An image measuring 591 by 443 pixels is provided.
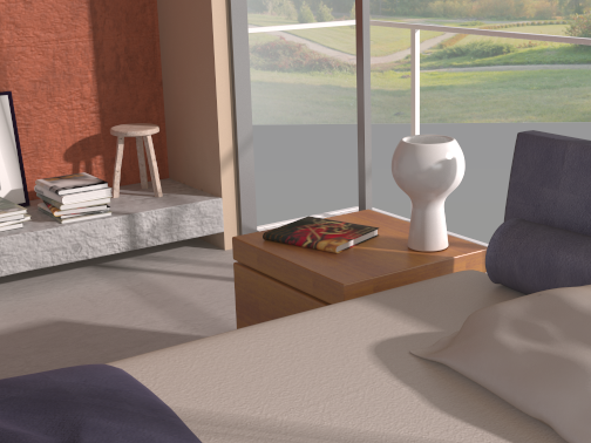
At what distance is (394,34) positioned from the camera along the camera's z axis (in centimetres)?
2153

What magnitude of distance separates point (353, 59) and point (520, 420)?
20.1 meters

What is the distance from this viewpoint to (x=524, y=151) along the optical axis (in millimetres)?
2910

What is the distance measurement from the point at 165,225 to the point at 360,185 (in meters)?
1.11

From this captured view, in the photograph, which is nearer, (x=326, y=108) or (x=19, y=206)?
(x=19, y=206)

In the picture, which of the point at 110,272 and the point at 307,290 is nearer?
the point at 307,290

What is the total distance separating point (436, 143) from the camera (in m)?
3.22

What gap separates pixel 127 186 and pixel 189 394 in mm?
3350

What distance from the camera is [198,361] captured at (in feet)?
7.87

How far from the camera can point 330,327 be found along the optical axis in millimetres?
2577

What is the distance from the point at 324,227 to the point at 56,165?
7.58ft

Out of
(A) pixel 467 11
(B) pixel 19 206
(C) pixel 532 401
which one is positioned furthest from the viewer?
(A) pixel 467 11

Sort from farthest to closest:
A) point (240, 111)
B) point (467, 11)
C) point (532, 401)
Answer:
point (467, 11) > point (240, 111) > point (532, 401)

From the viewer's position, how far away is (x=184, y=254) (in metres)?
5.19

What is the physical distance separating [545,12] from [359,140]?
1784 centimetres

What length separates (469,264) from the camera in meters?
3.16

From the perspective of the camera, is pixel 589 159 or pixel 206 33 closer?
pixel 589 159

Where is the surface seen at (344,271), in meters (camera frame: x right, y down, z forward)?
(0.14, 0.15, 3.02)

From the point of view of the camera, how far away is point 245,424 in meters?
2.07

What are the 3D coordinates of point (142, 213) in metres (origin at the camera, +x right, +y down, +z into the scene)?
(-0.72, -0.04, 4.95)

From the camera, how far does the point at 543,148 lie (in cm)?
285

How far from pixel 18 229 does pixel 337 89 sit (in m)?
17.6

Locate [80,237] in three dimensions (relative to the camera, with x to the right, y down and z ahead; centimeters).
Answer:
(-98, 7, 480)
